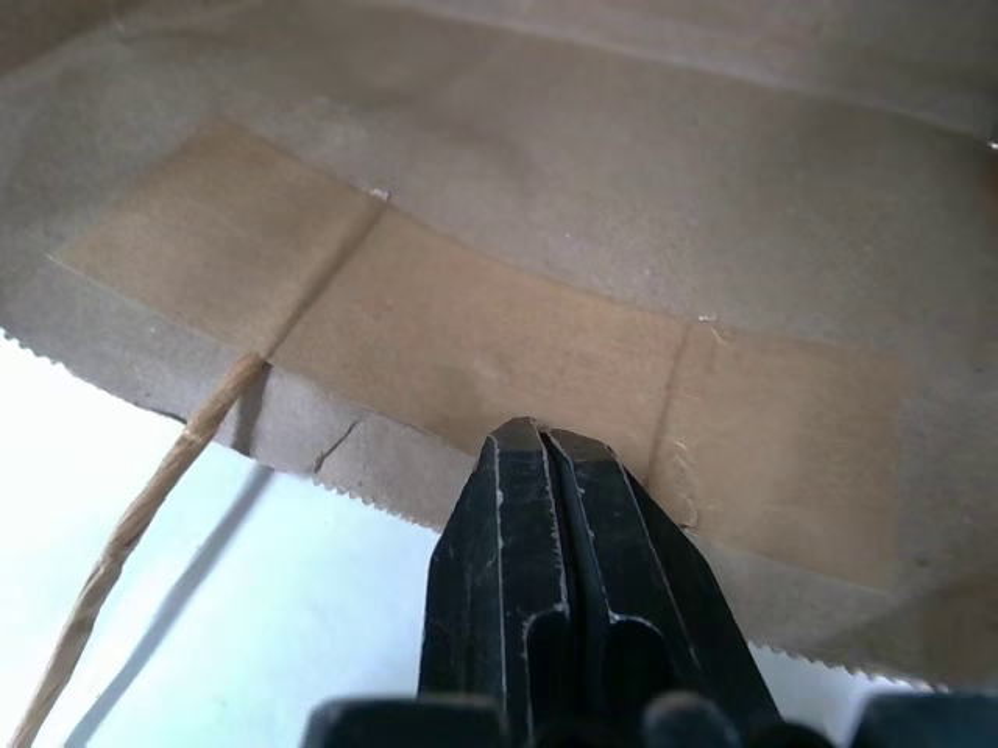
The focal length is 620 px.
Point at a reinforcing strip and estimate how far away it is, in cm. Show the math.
Location: (470, 351)
Opposite edges: (83, 233), (894, 517)
Apparent size = √((894 - 83)² + (517 - 233)²) = 859 px
Actual size ≈ 15.4 cm
Depth = focal length · actual size / apparent size = 620 · 15.4 / 859 = 11.1 cm
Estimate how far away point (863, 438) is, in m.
0.104
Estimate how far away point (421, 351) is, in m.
0.113
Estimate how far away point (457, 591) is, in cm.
6.4
